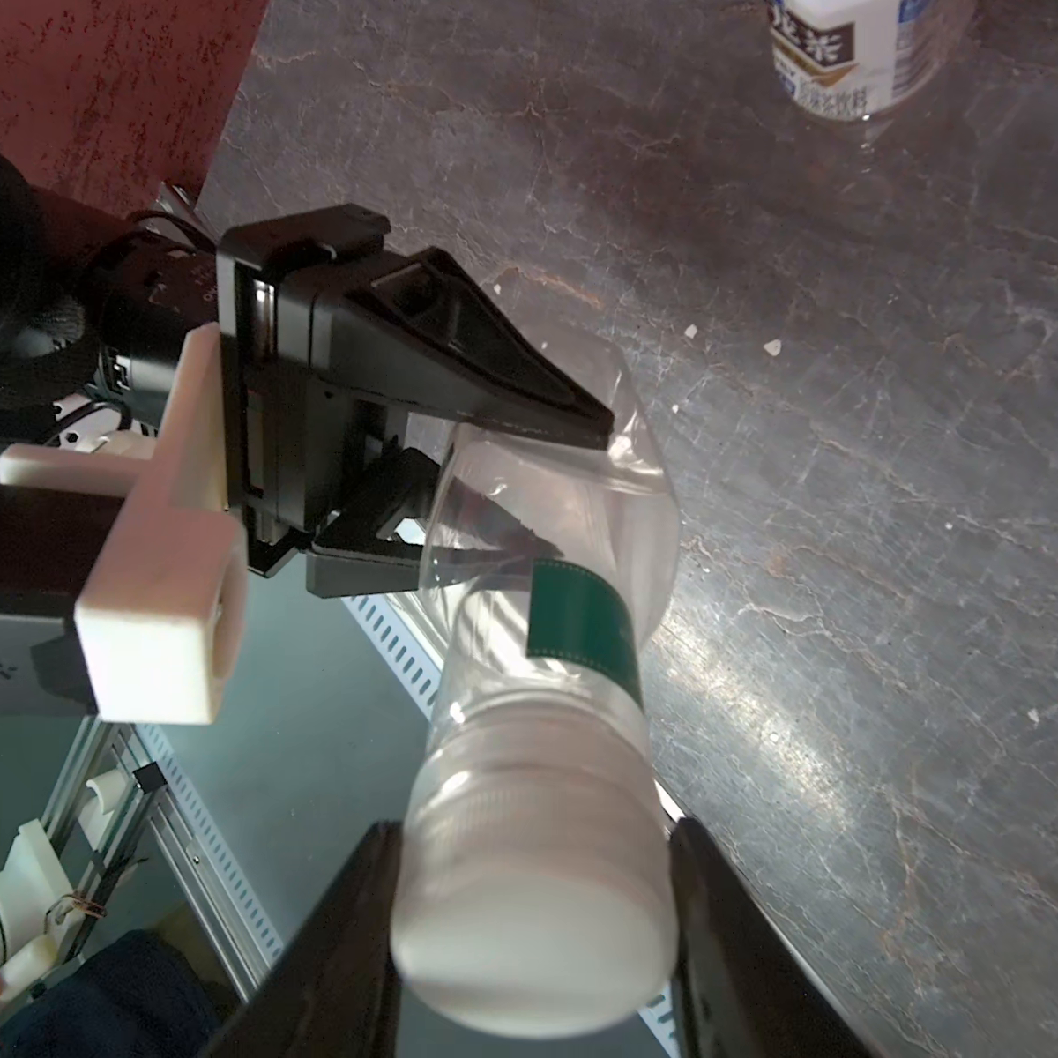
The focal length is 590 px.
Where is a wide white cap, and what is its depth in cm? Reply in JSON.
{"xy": [535, 931], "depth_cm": 7.6}
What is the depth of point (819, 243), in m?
0.322
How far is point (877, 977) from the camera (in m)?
0.345
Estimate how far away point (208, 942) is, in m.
0.703
